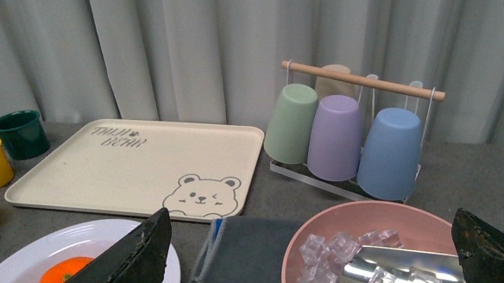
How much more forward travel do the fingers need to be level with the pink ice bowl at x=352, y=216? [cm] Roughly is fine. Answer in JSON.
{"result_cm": 21}

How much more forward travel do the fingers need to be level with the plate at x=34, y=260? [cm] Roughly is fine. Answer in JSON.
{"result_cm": 20}

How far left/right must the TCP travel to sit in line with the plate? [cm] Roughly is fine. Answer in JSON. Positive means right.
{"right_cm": -30}

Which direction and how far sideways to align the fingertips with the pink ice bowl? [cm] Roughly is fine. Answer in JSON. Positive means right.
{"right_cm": 8}

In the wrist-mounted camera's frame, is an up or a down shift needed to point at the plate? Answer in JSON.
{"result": "down"}

